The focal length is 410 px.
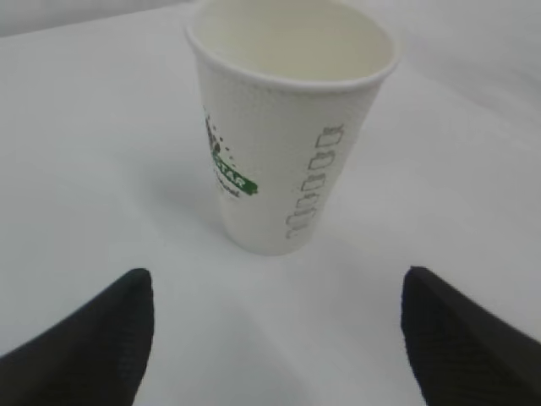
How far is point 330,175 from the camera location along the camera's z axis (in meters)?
0.194

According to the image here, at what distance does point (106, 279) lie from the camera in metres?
0.215

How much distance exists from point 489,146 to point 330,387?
24.3cm

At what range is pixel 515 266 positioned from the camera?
24.9 cm

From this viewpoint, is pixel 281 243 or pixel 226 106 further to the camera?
pixel 281 243

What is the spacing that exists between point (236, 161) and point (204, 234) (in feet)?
0.243

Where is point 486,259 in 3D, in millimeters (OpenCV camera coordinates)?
(129, 42, 251)

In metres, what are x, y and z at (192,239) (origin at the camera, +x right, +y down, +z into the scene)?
(-0.045, 0.029, 0.239)

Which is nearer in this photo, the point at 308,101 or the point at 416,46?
the point at 308,101

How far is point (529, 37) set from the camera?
507 mm

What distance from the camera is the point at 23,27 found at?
39.7 centimetres

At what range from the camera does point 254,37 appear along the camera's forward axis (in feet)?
0.688

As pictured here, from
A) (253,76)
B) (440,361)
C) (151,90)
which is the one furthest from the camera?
(151,90)

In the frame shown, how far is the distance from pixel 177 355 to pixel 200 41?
13.9 cm

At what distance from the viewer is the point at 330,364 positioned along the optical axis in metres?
0.196

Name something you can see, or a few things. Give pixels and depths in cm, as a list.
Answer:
- cup (287, 127): 15.9 cm

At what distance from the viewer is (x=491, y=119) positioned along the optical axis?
36.5cm

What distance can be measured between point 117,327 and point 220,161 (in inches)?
4.48
